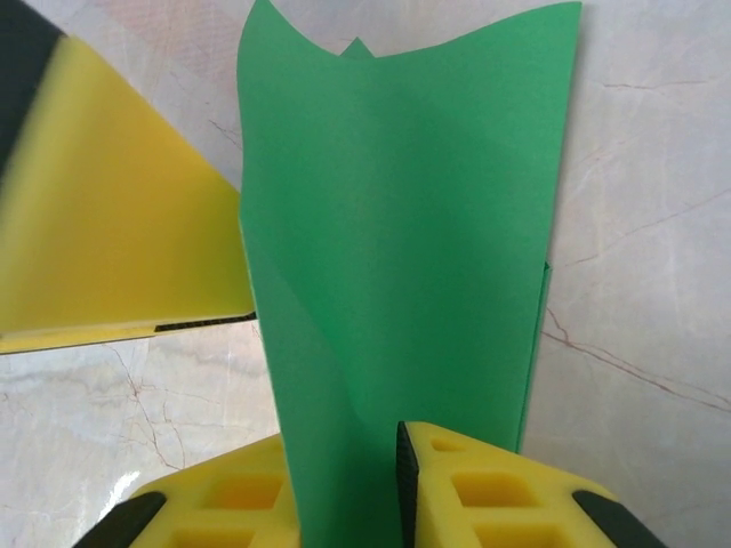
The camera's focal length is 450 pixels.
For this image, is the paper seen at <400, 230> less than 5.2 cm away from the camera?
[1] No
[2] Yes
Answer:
[1] No
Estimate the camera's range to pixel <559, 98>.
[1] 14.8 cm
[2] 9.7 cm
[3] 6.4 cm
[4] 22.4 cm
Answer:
[2] 9.7 cm
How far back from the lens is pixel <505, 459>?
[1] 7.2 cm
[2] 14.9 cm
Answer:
[1] 7.2 cm
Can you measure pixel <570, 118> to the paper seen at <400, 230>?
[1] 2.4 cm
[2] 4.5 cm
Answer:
[2] 4.5 cm
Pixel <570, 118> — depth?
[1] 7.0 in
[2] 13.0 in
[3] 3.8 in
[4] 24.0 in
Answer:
[3] 3.8 in
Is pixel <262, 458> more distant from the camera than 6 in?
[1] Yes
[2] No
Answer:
[2] No
